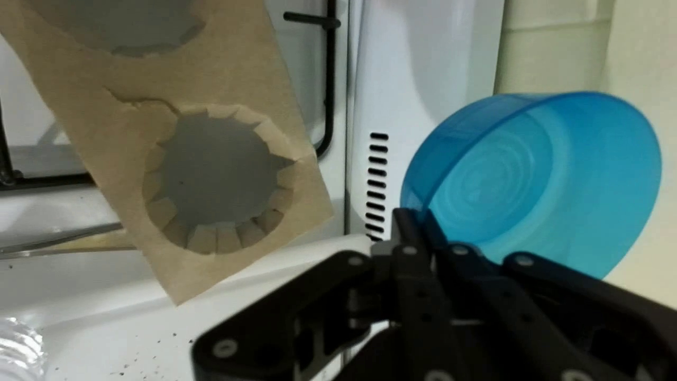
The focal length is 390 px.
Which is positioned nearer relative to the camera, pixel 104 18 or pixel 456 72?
pixel 104 18

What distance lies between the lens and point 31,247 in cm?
25.0

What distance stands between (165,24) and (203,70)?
2.8cm

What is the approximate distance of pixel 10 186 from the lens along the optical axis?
0.784 feet

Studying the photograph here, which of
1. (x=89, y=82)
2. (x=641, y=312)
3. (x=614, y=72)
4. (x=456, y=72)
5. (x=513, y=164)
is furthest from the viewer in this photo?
(x=456, y=72)

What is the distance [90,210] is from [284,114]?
0.515 feet

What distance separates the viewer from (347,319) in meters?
0.12

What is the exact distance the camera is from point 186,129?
0.27 metres

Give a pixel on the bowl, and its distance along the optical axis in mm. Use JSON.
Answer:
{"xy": [534, 180], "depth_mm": 207}

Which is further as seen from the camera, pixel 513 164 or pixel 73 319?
pixel 73 319

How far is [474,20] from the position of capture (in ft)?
0.90

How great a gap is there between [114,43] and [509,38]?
0.26m

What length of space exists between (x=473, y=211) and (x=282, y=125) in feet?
0.38

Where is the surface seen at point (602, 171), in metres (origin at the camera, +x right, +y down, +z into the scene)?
(0.127, -0.010, 0.190)

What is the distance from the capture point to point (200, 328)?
28.8 cm

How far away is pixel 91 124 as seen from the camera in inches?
6.65

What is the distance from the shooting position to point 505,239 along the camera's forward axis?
0.720 feet

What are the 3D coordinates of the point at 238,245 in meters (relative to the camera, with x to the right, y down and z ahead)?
(-0.059, 0.031, 0.222)
